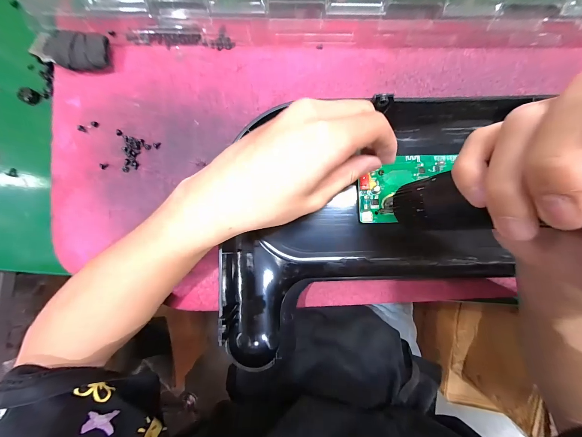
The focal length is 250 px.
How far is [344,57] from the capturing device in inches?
9.57

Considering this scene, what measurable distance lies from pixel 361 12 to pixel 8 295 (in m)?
0.50

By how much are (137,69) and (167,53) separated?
33 millimetres

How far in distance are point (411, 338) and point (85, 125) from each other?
1.663 ft

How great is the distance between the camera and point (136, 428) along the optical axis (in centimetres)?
21.7

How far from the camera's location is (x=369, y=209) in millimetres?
219

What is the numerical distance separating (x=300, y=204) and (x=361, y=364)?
0.32 m

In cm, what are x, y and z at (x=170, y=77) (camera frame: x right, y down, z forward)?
(-11.6, -13.5, 24.3)

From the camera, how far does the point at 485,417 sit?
2.095 ft

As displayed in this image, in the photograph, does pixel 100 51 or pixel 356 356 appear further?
pixel 356 356

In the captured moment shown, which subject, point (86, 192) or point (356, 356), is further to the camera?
point (356, 356)

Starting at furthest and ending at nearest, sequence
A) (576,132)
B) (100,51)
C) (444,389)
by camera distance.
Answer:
(444,389) > (100,51) > (576,132)

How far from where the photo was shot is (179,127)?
9.33 inches

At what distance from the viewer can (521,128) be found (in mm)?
94

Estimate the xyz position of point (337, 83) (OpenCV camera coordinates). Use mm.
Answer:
(44, -129, 242)

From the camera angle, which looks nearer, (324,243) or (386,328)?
(324,243)

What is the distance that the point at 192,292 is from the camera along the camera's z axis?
0.751ft

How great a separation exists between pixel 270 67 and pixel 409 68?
13.5 cm

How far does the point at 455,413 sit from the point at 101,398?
0.86 metres

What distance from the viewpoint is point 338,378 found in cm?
36.0

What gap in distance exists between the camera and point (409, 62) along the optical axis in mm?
246

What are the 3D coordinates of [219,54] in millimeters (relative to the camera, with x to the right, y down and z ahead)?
(-70, -159, 247)

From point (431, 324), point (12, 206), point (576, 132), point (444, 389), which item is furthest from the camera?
point (431, 324)
